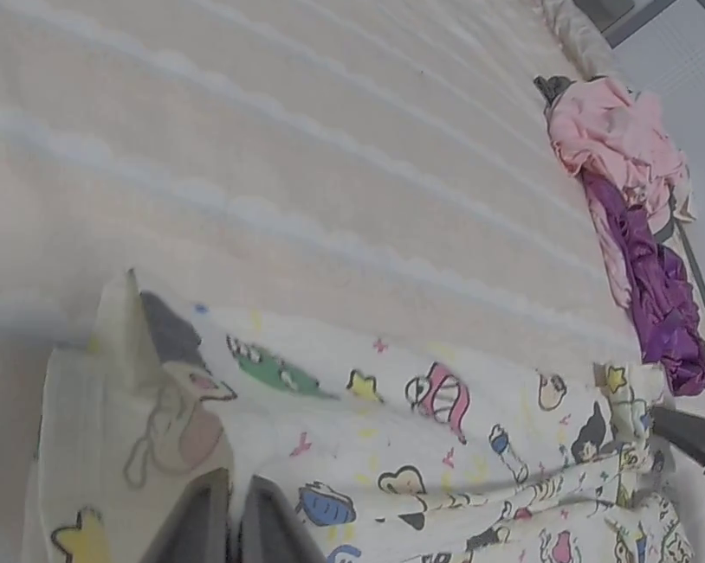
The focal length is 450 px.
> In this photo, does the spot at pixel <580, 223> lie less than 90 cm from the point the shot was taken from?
yes
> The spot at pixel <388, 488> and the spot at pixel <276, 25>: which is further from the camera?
spot at pixel <276, 25>
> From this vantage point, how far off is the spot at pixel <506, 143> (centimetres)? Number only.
47.9
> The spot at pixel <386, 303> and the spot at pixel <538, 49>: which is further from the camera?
spot at pixel <538, 49>
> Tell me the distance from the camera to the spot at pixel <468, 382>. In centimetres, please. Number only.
25.3
